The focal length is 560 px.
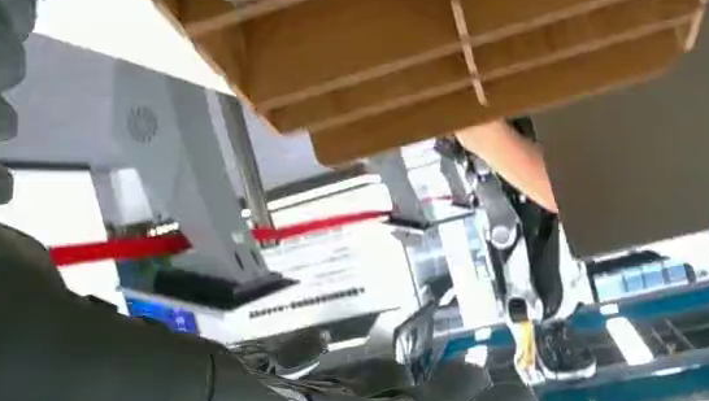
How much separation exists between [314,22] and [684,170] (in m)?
0.256

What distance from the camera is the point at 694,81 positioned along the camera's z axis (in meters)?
0.367

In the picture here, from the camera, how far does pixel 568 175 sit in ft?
1.226

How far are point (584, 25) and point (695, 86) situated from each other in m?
0.176

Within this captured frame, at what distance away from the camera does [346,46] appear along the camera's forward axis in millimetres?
250

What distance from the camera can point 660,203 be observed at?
34.6cm

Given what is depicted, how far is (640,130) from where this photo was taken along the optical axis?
1.207ft

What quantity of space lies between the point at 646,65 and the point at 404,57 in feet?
0.390

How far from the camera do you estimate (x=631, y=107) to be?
0.376 metres

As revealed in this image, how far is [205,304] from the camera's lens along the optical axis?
1412 millimetres

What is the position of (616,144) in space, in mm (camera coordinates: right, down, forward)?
(177, -38, 370)

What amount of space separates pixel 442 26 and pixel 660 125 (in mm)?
211

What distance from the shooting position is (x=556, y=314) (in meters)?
1.990

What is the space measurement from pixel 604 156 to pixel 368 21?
20.9cm

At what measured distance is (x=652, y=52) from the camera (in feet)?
0.854

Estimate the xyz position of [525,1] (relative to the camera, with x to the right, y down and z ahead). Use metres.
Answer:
(0.070, -0.081, 0.230)

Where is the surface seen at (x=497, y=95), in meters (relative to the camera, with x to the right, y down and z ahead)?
(0.072, -0.052, 0.279)
